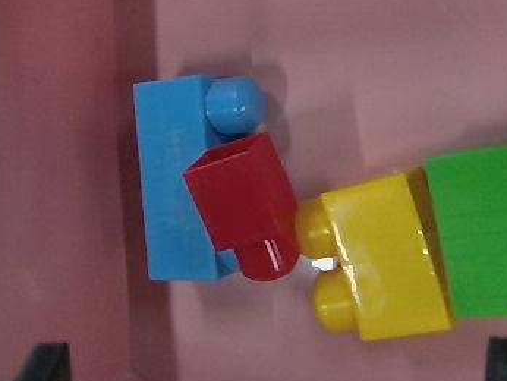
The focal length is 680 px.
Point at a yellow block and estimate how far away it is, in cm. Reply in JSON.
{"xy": [386, 292], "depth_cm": 27.3}
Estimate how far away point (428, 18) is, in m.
0.298
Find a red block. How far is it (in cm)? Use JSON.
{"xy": [239, 183], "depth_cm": 28.4}
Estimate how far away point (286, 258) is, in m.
0.287
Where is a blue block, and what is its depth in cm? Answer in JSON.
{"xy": [183, 113], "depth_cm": 31.5}
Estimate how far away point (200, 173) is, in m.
0.289
